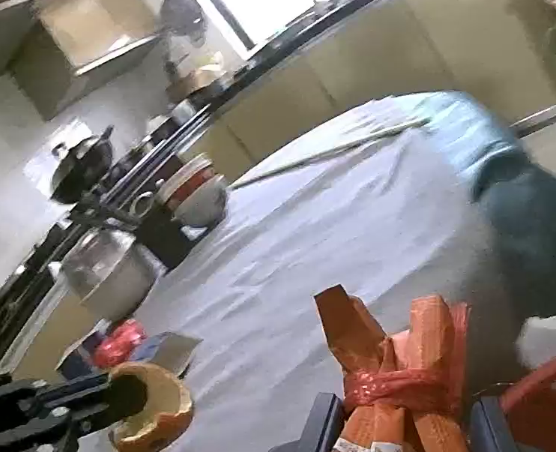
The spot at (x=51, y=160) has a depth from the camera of 1.8 m.
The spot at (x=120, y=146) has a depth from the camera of 2.2 m.
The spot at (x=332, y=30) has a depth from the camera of 1.6 m.
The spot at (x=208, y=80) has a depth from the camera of 2.1 m.
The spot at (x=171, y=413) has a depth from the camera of 0.2 m.
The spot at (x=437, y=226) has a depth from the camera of 0.3 m.
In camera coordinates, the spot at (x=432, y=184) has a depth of 0.4 m.
